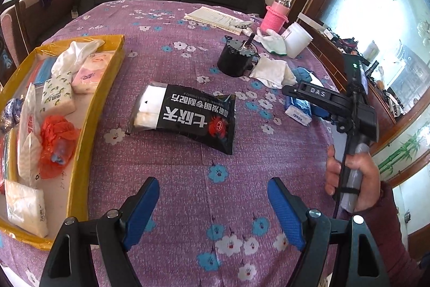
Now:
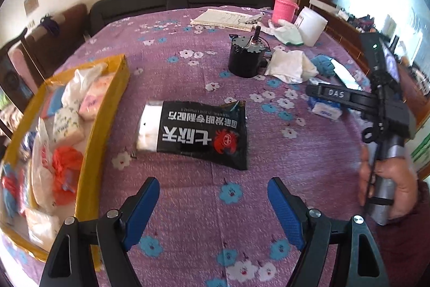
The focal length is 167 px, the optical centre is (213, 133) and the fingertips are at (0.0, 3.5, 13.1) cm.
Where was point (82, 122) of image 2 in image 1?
[74, 95]
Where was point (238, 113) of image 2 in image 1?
[229, 105]
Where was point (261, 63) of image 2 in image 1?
[248, 66]
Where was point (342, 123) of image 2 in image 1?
[312, 128]
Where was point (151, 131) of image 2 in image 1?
[152, 110]
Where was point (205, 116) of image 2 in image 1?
[204, 102]
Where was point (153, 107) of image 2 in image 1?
[155, 88]
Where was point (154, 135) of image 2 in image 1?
[155, 113]
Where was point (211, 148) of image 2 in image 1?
[205, 131]
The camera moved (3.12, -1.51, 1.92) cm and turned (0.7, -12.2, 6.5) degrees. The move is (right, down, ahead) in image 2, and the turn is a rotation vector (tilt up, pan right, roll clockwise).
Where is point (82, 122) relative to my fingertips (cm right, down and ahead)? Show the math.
Same point in image 1: (74, 95)
Lens distortion: too large to triangulate
Estimated depth ≈ 18.6 cm
Right of the camera ≈ -19.1 cm
Down from the camera ≈ -1.6 cm
From the fingertips = (right, down, depth) − fingertips = (-19.1, -1.6, 18.6) − (0.0, 3.5, 13.1) = (-19.1, -5.1, 5.5) cm
Is that point where the fingertips would close? no
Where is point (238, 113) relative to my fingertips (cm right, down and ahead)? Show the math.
Same point in image 1: (229, 105)
Lens distortion: small
Without the rotation = (229, 105) rotated by (-0.7, 12.2, -6.5) degrees = (263, 102)
Disparity in x = 263 − 238 = 25 px
Pixels from centre = 263 − 213 = 50 px
Depth = (focal length × move right − pixels from centre × move ahead) / disparity = (167 × 3.12 − 50 × 1.92) / 25 = (521.04 − 96) / 25 = 425.04 / 25 = 17.0 cm
Right of the camera = (x − centre x) × depth / focal length = (238 − 213) × 17.0 / 167 = 2.5 cm
Down from the camera = (y − centre y) × depth / focal length = (113 − 133) × 17.0 / 167 = -2.0 cm
From the fingertips = (right, down, depth) − fingertips = (2.5, -2.0, 17.0) − (0.0, 3.5, 13.1) = (2.5, -5.5, 3.9) cm
Is that point where the fingertips would close? no
